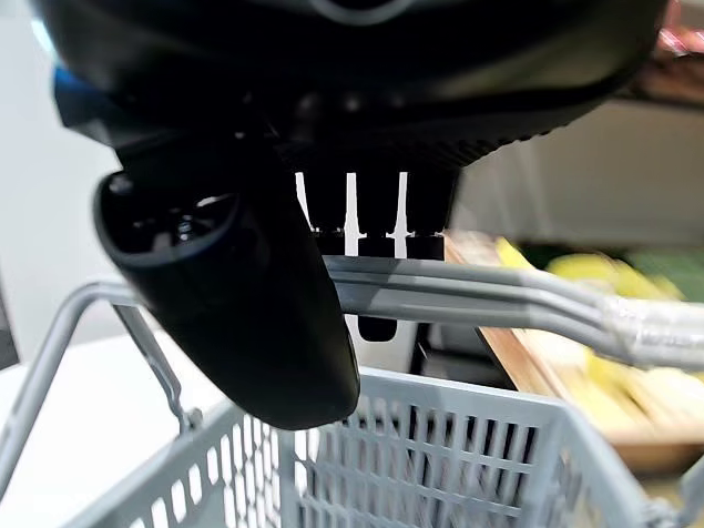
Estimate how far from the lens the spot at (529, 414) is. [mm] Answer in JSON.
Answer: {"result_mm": 239}
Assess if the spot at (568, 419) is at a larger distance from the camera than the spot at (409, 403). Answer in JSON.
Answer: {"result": false}
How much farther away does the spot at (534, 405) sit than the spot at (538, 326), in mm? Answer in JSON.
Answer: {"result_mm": 147}
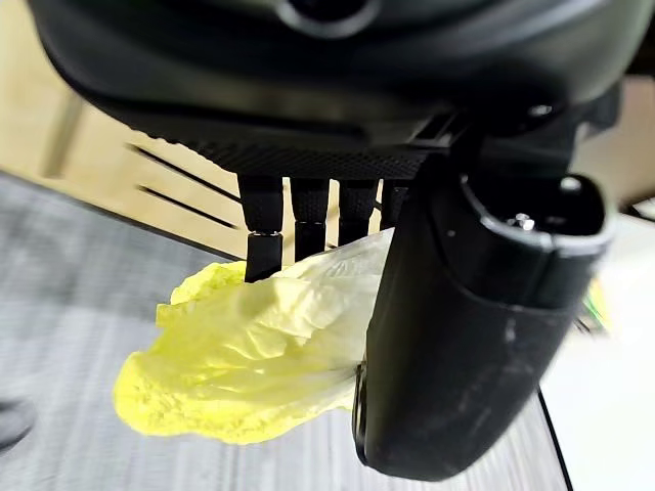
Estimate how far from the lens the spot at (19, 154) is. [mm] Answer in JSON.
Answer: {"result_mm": 499}
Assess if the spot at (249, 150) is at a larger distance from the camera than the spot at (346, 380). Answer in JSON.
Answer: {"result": false}
